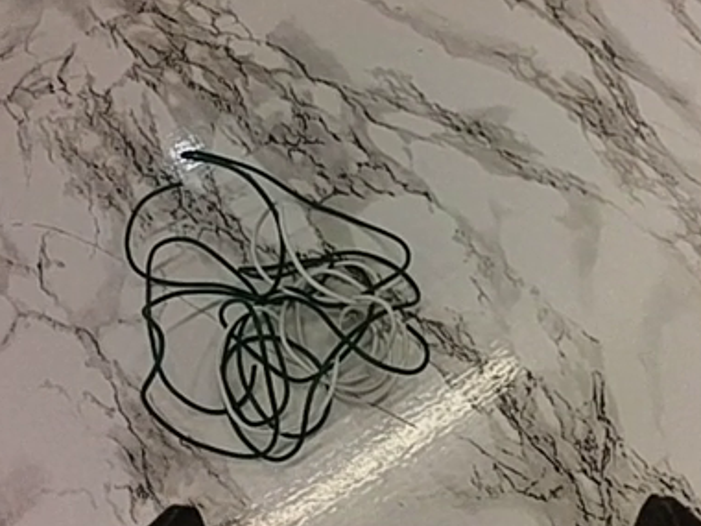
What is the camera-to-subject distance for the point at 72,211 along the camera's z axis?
270 millimetres

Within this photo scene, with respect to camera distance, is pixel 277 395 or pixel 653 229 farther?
pixel 653 229

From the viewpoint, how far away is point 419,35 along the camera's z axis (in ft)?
1.06

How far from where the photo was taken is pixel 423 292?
261 millimetres

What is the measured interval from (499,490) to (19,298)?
212 millimetres

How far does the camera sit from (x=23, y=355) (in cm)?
24.1

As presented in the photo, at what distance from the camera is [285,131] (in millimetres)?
292

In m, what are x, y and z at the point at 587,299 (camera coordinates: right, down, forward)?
(0.102, 0.017, 0.262)

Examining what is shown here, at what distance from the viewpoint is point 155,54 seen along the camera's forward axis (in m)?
0.31

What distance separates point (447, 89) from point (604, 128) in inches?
3.30

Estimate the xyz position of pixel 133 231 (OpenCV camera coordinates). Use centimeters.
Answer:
(-9.4, -1.3, 26.7)

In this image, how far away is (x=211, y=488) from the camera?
224 millimetres

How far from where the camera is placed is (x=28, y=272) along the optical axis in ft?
0.84

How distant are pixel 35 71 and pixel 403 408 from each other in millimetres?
254

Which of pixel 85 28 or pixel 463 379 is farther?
pixel 85 28

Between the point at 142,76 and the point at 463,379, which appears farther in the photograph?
the point at 142,76

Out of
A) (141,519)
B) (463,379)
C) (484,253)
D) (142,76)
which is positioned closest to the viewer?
(141,519)

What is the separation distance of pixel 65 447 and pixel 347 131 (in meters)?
0.19

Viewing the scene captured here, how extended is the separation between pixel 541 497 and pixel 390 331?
0.291 ft

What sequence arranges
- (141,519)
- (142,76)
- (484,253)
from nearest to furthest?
(141,519)
(484,253)
(142,76)

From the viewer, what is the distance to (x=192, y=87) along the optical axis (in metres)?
0.30

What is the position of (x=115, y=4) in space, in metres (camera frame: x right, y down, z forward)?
(-0.137, -0.144, 0.327)

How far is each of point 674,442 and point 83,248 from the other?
10.40 inches
